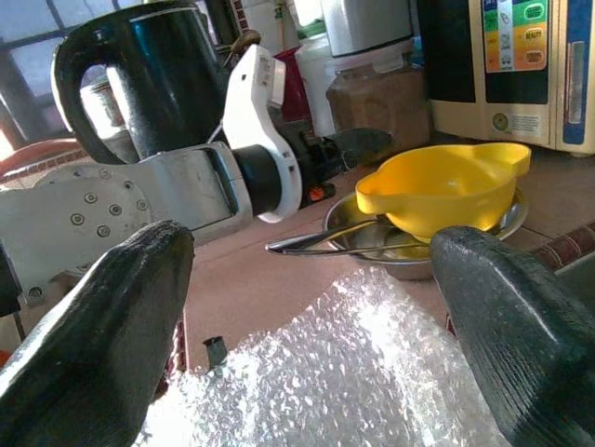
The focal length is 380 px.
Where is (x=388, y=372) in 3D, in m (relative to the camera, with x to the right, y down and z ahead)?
(0.047, 0.076, 0.184)

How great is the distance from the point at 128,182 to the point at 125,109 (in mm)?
329

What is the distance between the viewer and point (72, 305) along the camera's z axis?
0.061 metres

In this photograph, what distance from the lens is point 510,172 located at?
0.288 m

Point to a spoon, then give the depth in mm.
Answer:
[302, 242], 327 mm

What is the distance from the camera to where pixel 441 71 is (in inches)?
18.45

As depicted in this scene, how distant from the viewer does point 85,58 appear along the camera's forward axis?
0.422 meters

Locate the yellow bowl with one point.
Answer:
(437, 192)

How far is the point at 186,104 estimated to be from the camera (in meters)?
0.474

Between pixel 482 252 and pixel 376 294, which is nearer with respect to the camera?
pixel 482 252

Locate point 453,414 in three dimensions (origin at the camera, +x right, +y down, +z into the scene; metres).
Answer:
(0.064, 0.078, 0.148)

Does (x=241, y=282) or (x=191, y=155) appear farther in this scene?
(x=241, y=282)

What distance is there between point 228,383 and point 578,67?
1.239 feet

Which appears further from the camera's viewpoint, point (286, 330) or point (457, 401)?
point (286, 330)

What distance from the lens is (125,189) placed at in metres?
0.189

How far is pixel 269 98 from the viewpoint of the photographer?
24.3 centimetres

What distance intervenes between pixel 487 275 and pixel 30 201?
18.4cm

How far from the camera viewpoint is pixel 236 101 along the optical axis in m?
0.250

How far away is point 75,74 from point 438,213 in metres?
0.414
